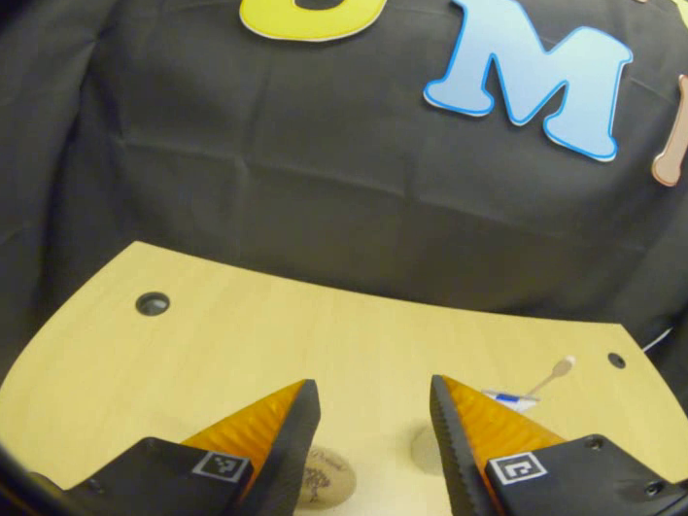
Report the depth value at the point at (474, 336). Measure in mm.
523 millimeters.
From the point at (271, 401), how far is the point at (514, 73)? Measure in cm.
67.2 centimeters.
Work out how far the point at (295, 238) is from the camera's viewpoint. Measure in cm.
64.9 centimeters.
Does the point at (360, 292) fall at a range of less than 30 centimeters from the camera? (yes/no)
No.
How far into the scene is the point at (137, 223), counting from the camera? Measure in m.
0.670 meters.
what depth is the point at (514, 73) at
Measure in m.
0.427 meters.
